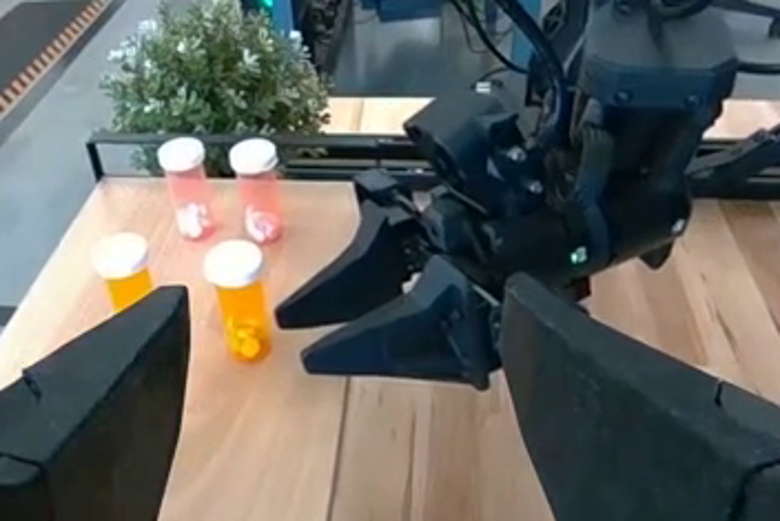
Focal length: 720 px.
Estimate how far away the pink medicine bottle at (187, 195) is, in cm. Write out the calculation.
Real size ≈ 6.4 cm
Edges: (178, 137), (194, 238)
Size in pixels = √((194 - 178)² + (238 - 137)²) = 102 px
Distance from the camera = focal length · real size / size in pixels = 720 · 6.4 / 102 = 45.2 cm
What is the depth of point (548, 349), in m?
0.092
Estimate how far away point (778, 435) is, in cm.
6.4
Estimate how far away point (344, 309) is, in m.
0.364
